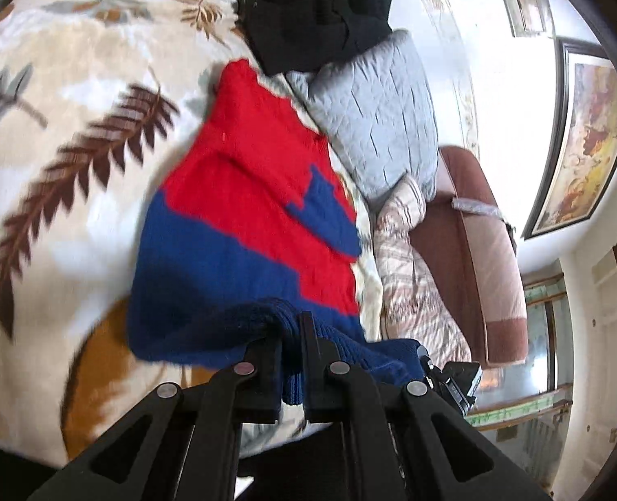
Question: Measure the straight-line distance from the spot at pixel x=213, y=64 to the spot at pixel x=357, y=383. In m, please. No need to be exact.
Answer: 0.37 m

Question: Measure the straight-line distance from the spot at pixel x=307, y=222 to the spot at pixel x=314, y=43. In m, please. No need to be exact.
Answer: 0.35 m

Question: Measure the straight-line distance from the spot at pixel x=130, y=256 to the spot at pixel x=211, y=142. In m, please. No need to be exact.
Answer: 0.13 m

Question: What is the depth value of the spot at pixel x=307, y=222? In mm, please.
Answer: 343 mm

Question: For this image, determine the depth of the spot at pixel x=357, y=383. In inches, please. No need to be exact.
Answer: 3 in

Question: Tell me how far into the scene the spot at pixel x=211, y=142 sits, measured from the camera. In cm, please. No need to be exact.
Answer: 20 cm

